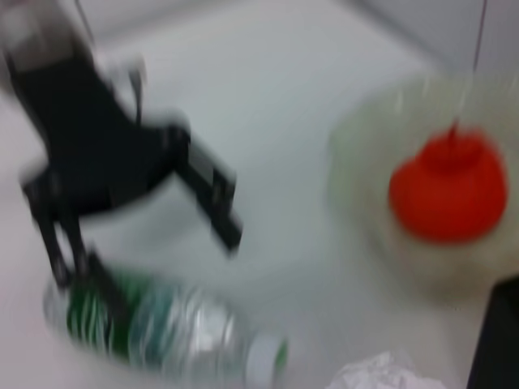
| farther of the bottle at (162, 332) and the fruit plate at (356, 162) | the fruit plate |
